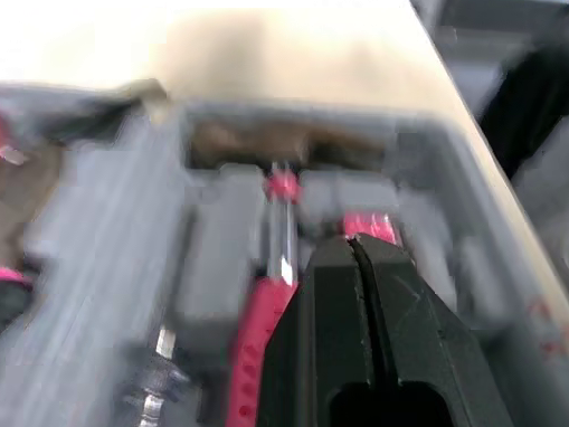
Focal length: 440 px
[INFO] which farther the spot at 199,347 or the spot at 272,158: the spot at 272,158
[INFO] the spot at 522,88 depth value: 86.4 cm
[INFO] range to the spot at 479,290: 12.9 cm
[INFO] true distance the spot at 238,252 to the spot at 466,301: 7.0 cm
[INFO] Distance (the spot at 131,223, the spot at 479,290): 10.7 cm
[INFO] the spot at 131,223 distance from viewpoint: 13.5 cm
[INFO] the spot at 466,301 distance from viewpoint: 12.7 cm
